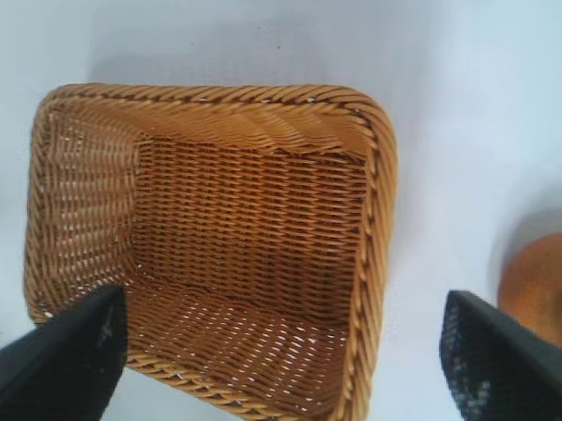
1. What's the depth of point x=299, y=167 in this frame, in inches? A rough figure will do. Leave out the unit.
13
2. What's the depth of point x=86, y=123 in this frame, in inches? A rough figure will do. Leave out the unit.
14
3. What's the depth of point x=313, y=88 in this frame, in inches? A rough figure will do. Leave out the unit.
9
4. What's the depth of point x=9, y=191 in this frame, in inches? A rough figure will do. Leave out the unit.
19
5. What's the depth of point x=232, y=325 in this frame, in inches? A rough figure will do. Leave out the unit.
13
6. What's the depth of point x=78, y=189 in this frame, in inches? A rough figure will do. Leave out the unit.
15
